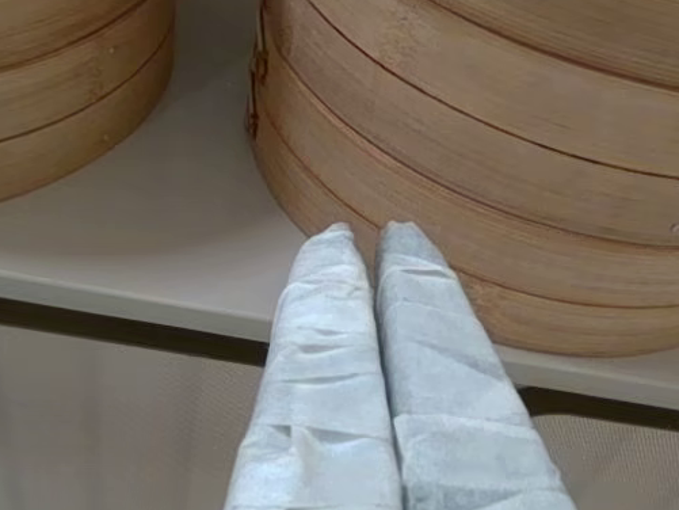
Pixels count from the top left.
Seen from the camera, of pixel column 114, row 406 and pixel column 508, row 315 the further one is pixel column 114, row 406.
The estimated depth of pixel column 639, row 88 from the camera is 27.7 cm.
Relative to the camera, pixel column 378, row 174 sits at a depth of 34.2 cm.
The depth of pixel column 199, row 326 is 37.7 cm.
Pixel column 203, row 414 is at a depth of 42.1 cm.
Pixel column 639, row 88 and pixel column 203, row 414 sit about 25.1 cm from each other.
